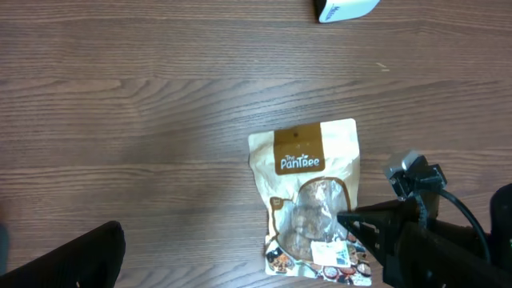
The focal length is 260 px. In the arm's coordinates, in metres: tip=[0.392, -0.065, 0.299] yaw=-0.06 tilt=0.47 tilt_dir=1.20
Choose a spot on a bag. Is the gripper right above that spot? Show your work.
Bag: at (312, 192)
Going straight down, the gripper lands at: (224, 164)
Offset right in the image ≈ 0.124 m
Offset up in the image ≈ -0.037 m
Image right, in the arm's axes = (cos(yaw), sin(yaw)) = (cos(-0.06), sin(-0.06)) = (0.998, -0.060)
Image up, in the arm's axes = (-sin(yaw), cos(yaw)) = (0.060, 0.998)
Move = offset right · image right + offset up · image up = 0.124 · (0.998, -0.060) + (-0.037) · (0.060, 0.998) = (0.122, -0.044) m
Goal = tip + move = (0.392, -0.065) + (0.122, -0.044) = (0.514, -0.109) m
Length of the move = √(0.122² + (-0.044)²) = 0.130 m
Lined up (within 0.02 m)? 0.130 ≥ 0.02, so no
